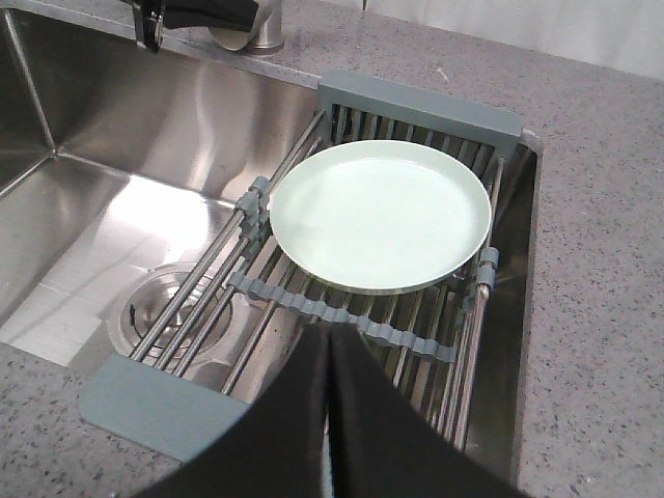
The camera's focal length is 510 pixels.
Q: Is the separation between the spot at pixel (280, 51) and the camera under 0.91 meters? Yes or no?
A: yes
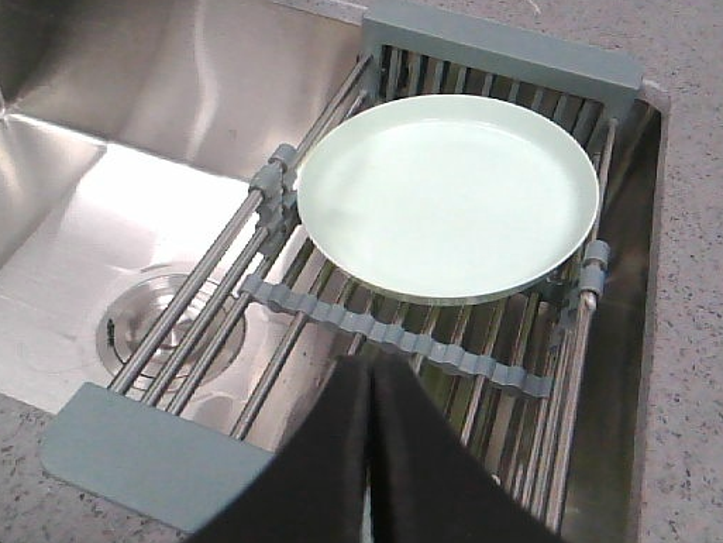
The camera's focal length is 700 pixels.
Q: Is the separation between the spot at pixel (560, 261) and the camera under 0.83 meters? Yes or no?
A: yes
